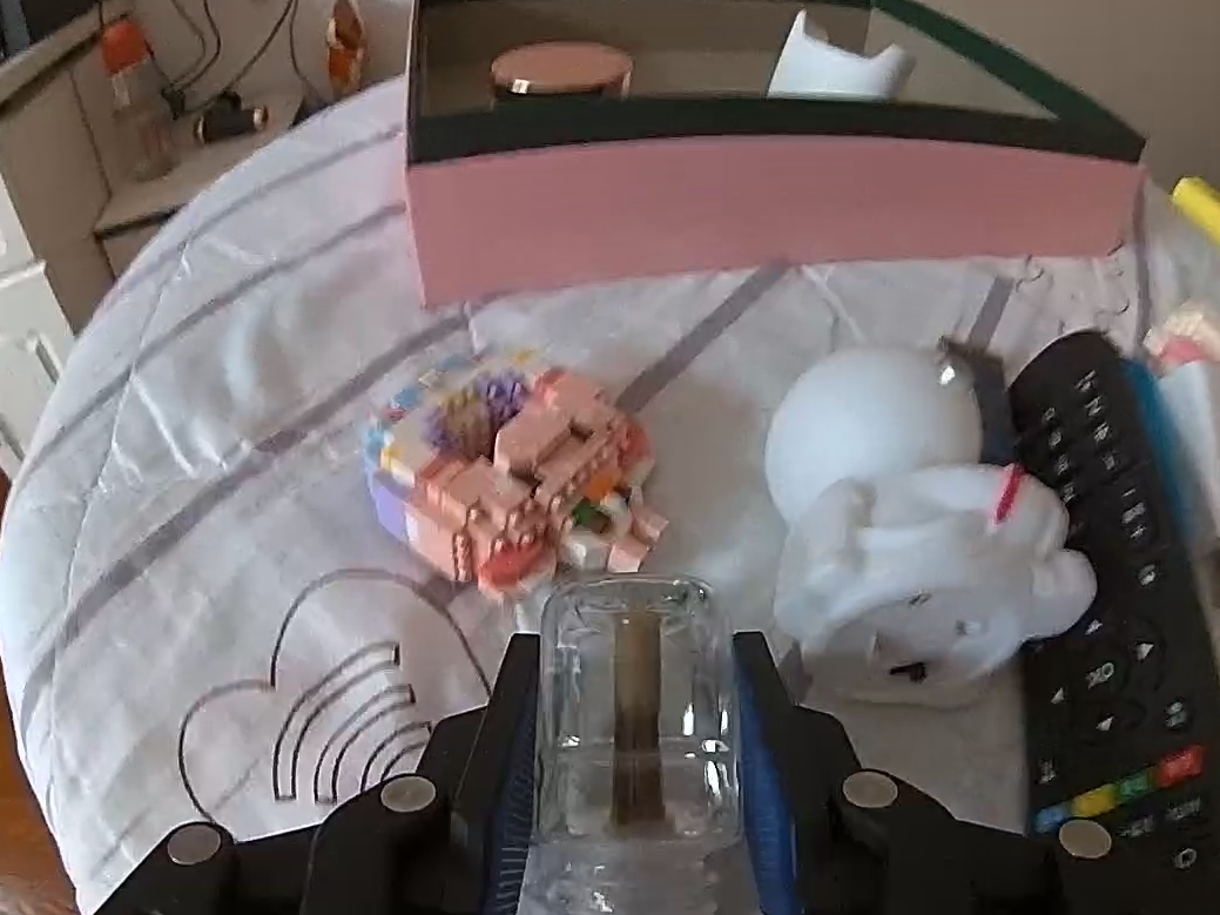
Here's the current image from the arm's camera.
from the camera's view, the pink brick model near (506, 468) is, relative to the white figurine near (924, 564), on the left.
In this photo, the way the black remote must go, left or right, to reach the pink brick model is left.
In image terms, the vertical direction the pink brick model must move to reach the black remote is down.
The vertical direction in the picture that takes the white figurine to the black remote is down.
